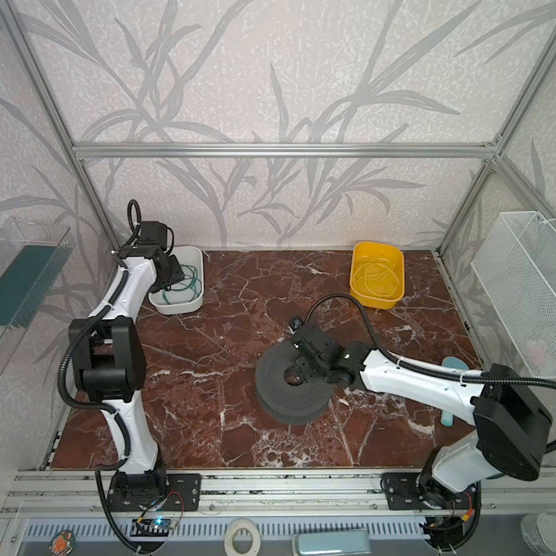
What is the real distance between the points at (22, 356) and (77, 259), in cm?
33.3
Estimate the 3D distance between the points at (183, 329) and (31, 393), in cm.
39.8
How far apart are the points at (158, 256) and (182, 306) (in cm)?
37.2
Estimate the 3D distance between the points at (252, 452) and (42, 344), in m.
0.599
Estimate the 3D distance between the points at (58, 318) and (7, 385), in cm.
22.0
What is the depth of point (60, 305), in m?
0.945
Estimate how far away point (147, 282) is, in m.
0.661
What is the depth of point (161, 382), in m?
0.924
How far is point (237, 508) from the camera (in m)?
0.743
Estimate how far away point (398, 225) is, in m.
1.217
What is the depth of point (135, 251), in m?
0.692
